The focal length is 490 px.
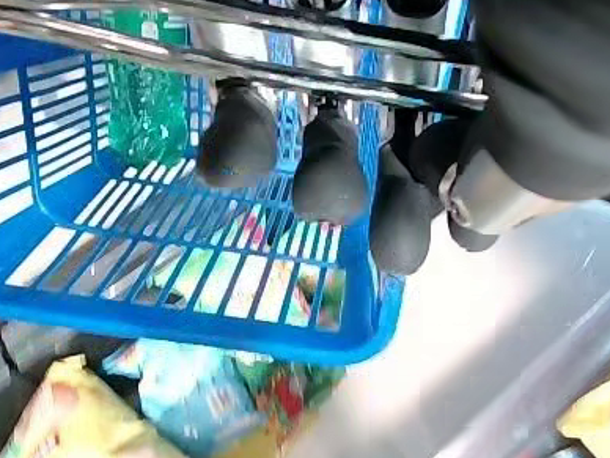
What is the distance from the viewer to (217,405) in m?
0.659

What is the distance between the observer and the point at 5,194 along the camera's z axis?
337mm

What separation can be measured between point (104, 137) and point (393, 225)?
382 mm

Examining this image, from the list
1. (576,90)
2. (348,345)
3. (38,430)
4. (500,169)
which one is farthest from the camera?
(38,430)

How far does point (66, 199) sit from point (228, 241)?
0.430 ft

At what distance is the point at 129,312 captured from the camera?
0.303 meters

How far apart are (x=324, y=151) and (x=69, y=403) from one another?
24.69 inches

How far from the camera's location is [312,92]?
0.123 m

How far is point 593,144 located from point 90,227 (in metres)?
0.361

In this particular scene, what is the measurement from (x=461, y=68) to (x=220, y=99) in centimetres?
6.0

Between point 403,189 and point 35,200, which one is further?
point 35,200

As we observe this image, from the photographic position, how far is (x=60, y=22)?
0.357 ft

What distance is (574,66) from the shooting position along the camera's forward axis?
0.193 feet

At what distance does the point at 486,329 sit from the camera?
770 millimetres

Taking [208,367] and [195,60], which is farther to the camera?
[208,367]

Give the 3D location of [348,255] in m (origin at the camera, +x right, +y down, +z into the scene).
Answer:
(0.033, 0.021, 0.370)

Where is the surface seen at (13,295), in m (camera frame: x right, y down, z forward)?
(-0.177, 0.040, 0.311)

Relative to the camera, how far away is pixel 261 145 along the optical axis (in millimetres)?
118

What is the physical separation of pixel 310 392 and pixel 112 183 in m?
0.419

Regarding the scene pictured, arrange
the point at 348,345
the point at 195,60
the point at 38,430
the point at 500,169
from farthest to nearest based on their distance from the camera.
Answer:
the point at 38,430 > the point at 348,345 > the point at 195,60 > the point at 500,169

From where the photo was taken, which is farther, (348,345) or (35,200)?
(35,200)

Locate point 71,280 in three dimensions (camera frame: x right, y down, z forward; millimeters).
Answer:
(-149, 33, 323)

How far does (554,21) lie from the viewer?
57mm
